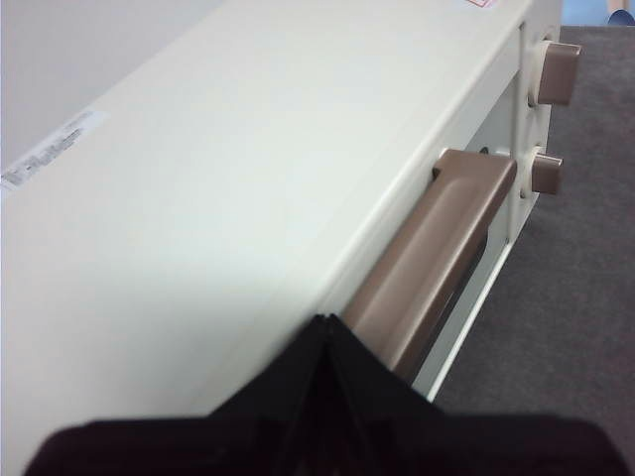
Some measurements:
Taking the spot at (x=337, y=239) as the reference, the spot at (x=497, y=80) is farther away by 0.053 m.
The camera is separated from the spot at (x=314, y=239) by 0.150 m.
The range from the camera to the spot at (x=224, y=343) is 0.136 m.
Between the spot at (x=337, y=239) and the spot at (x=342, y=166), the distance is 0.034 m.
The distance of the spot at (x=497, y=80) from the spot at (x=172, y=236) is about 0.154 m.
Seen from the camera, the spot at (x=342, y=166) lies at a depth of 0.167 m.
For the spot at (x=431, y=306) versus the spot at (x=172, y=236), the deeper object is the spot at (x=172, y=236).
